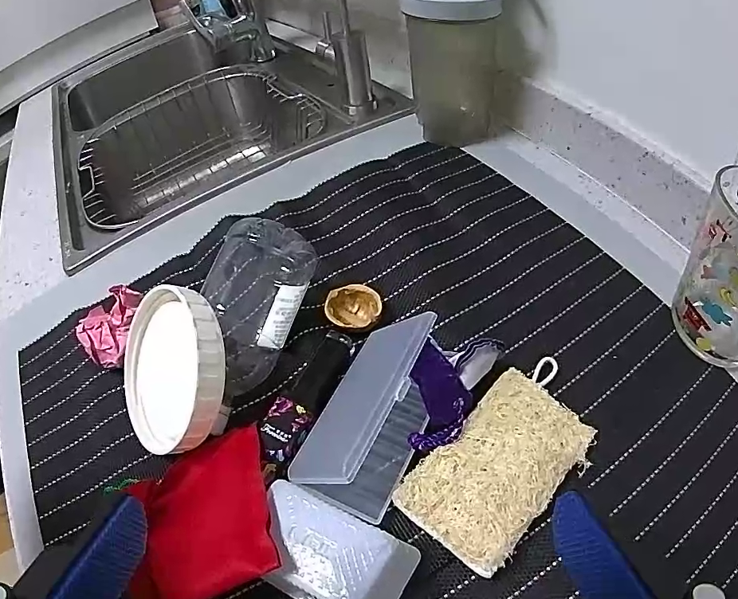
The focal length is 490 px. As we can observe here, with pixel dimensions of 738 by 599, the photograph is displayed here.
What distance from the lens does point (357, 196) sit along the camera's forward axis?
1.321 ft

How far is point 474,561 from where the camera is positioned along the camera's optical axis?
0.199m

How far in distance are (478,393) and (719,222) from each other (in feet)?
0.569

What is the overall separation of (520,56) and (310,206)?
0.816 ft

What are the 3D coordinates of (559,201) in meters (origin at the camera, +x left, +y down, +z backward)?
(-0.158, -0.084, -0.383)

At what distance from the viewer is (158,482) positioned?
0.239 metres

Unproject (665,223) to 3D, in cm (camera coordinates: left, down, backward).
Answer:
(-24.2, -6.8, -34.6)

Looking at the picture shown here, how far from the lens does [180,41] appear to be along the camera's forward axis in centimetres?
90.5

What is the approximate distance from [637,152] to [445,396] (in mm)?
263

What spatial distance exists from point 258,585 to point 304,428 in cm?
8.7

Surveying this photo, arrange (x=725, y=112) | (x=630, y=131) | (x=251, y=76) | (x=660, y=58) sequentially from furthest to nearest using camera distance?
(x=251, y=76), (x=630, y=131), (x=660, y=58), (x=725, y=112)

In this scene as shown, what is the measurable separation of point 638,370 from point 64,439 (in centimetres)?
38.2

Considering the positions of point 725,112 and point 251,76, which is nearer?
point 725,112

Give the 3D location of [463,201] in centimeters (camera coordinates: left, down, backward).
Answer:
(-7.6, -7.9, -38.7)

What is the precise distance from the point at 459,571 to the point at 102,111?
105.9 centimetres

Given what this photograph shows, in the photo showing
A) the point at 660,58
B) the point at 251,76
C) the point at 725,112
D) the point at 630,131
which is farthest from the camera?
the point at 251,76

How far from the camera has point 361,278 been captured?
1.126 ft

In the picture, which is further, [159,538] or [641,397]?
[641,397]

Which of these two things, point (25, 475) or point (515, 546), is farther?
point (25, 475)

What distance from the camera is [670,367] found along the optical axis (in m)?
0.273

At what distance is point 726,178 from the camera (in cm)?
23.1

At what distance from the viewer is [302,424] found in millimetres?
248

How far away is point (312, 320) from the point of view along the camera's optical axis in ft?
1.041
